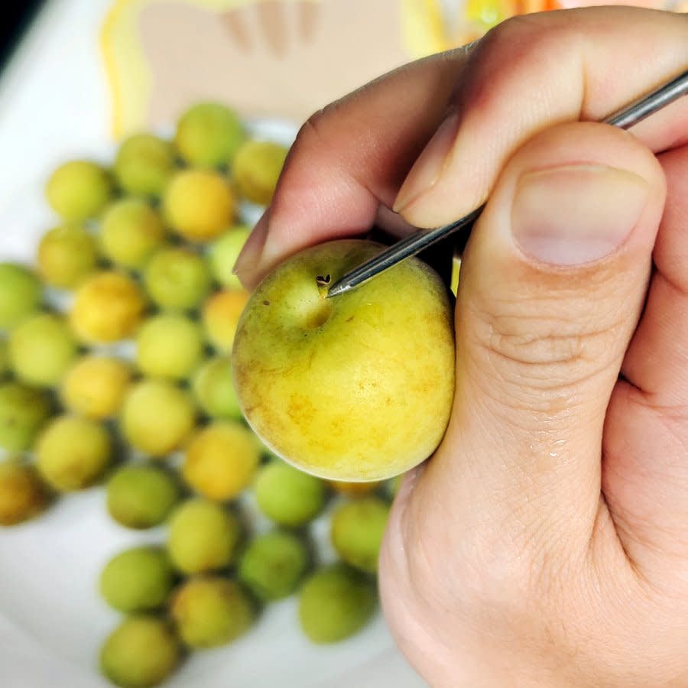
Q: the green plum near [211, 611] how wide
[A] 3.1 centimeters [B] 6.4 centimeters
A: [A] 3.1 centimeters
Q: What depth does the camera see the green plum near [211, 611] at?
[A] 18.2 centimeters [B] 38.4 centimeters
A: [B] 38.4 centimeters
